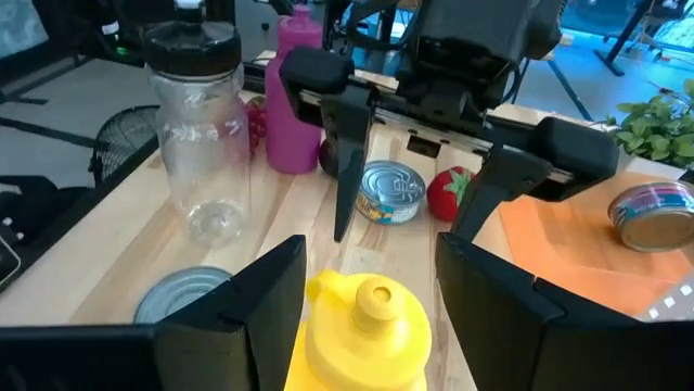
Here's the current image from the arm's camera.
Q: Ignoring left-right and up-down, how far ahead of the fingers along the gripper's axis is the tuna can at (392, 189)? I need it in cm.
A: 30.0 centimetres more.
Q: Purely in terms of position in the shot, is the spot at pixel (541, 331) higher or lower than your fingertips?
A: In the shot, the spot at pixel (541, 331) appears lower than the fingertips.
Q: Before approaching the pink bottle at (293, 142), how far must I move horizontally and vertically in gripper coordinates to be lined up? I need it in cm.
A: The gripper should go 7.5 centimetres left and 3.9 centimetres down.
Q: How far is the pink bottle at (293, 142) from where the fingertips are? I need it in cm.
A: I'd put it at 34.2 centimetres.
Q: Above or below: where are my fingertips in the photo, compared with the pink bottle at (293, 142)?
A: The fingertips appear below the pink bottle at (293, 142) in the photo.
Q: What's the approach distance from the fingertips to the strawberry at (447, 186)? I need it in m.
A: 0.285 metres or so.
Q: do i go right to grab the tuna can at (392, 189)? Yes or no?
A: yes
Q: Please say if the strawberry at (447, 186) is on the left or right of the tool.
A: That's right.
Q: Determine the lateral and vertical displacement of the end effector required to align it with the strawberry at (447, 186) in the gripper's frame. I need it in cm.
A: The alignment correction needed for the strawberry at (447, 186) in the gripper's frame is 10.6 centimetres right and 7.9 centimetres down.
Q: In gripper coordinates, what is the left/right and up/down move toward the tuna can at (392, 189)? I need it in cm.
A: The sideways and vertical offset from the gripper's axis to the tuna can at (392, 189) is 4.5 centimetres right and 8.9 centimetres down.
